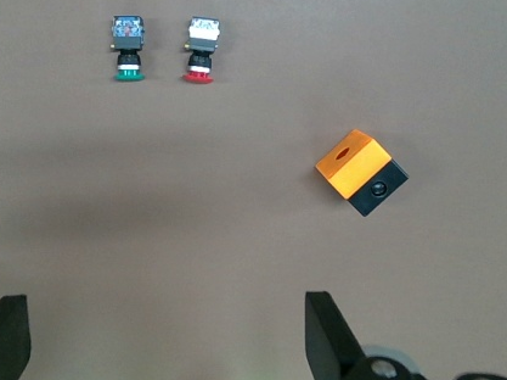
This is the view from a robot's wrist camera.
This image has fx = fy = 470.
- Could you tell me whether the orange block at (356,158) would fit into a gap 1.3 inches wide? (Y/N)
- N
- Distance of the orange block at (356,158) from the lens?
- Around 21.3 inches
